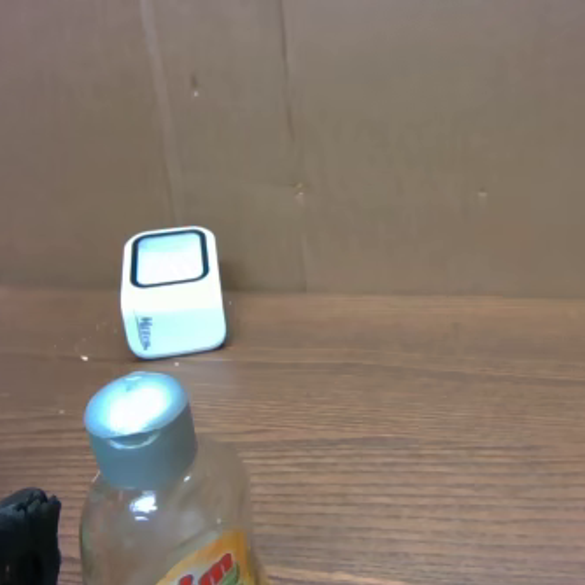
**A horizontal line sweeps down the photo from the top edge. Which of the white barcode scanner or the bottle at (174, 575) does it touch first?**
the white barcode scanner

**Want the white barcode scanner closer to the image centre? Push it from which side, left or right?**
left

**If the lens is focused on the white barcode scanner, should I tell the photographer to turn the focus nearer or farther to sharpen the bottle at (174, 575)?**
nearer

**If this photo were converted to a disparity image with closer points shown lighter, which would be darker, the bottle at (174, 575) or the white barcode scanner?**
the white barcode scanner

**Where, left or right, would the white barcode scanner be in a top-bottom flipped copy of the picture?**
left

**Suppose a hand presses on the camera-view left side of the bottle at (174, 575) and shoves it sideways; will the bottle at (174, 575) go away from the gripper or toward the gripper?**
toward the gripper

